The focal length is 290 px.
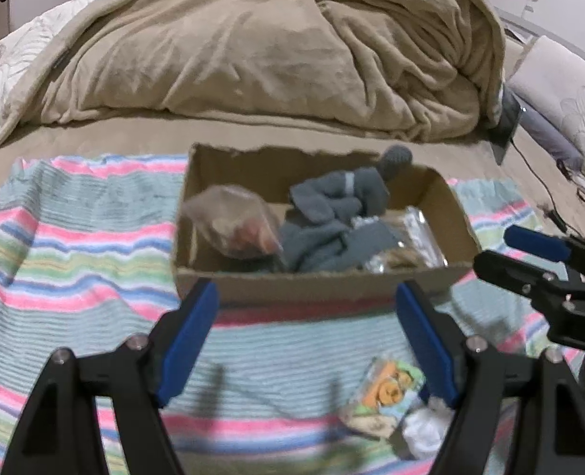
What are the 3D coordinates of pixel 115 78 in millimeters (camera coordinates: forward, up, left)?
(341, 238, 280)

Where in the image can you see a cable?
(552, 201)

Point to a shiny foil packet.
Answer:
[407,240]

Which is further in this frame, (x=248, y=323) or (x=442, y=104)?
(x=442, y=104)

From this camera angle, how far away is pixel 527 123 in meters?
0.889

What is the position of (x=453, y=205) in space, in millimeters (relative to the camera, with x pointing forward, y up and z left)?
(264, 30, -164)

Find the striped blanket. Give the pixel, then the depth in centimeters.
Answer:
[69, 264], 22.1 centimeters

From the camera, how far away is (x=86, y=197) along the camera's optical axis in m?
0.262

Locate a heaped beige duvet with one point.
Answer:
[283,45]

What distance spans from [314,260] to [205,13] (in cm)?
48.6

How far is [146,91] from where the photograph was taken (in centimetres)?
37.0

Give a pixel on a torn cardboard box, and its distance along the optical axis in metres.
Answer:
(321, 278), 0.190 metres

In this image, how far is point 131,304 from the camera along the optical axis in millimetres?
199

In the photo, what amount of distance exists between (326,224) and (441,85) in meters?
0.472

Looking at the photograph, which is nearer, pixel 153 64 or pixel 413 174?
pixel 413 174

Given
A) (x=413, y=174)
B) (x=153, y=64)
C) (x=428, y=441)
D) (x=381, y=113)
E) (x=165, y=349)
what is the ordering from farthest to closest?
(x=381, y=113), (x=153, y=64), (x=413, y=174), (x=428, y=441), (x=165, y=349)

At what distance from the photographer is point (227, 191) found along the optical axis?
0.210m

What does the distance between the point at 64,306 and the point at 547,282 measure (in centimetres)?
34.3

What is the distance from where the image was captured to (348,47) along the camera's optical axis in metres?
0.419

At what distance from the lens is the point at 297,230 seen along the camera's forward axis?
20.6 centimetres

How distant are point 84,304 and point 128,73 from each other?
348mm

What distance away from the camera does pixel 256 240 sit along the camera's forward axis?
8.13 inches
